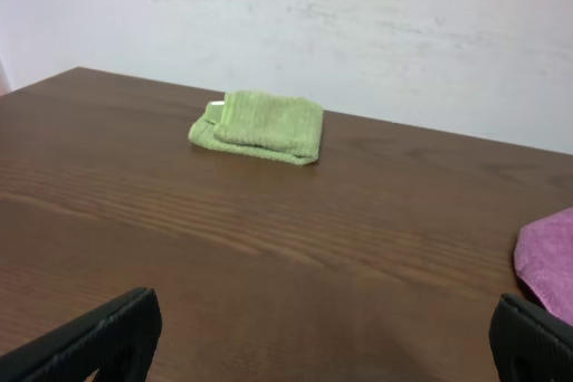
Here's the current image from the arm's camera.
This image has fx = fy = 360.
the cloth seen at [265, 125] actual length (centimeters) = 15.9
